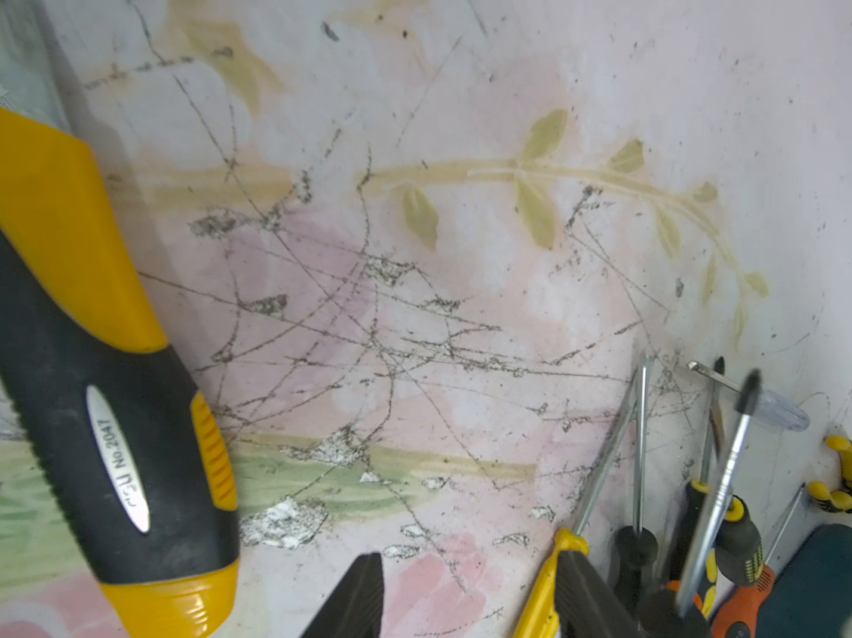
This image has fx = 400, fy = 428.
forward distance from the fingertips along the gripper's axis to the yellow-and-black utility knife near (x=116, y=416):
2.0cm
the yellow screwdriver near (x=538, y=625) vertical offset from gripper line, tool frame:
down by 11.8cm
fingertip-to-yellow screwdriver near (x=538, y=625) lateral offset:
right by 3.4cm
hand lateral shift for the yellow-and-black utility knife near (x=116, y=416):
left by 8.8cm
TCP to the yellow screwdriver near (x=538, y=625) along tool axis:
5.9cm
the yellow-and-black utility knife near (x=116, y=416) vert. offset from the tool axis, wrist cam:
up by 3.0cm
